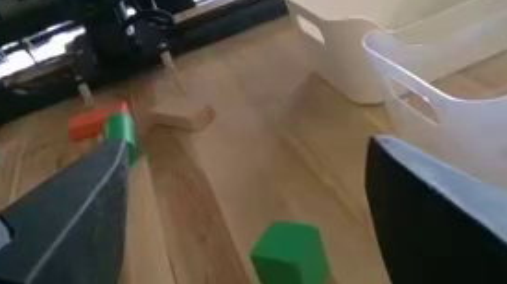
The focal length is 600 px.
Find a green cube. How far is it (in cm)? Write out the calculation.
Pixel: (292, 257)
Edges: (253, 263), (329, 263)
Span in the image = 329 - 253 = 76 px
True span ≈ 4.3 cm
Distance from the camera = focal length · true span / span in the image = 600 · 4.3 / 76 = 33.9 cm
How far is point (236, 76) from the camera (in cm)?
63.7
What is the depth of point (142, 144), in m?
0.562
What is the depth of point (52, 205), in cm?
7.7
